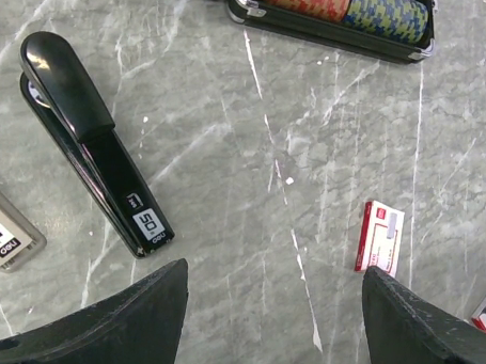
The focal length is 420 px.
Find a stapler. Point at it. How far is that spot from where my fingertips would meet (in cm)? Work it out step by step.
Where the fingertips would meet: pixel (274, 271), depth: about 14.9 cm
Stapler: pixel (90, 139), depth: about 24.9 cm
Forward = object depth - fingertip depth = 24.9 - 14.9 = 10.0 cm
Right of the fingertips: about -11.5 cm
Down from the fingertips: about -6.7 cm
Total distance = sqrt(forward^2 + right^2 + down^2) = sqrt(10.0^2 + (-11.5)^2 + (-6.7)^2) = 16.6 cm
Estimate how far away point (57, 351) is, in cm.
7.1
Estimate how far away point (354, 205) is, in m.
0.39
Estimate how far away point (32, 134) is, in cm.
28.6
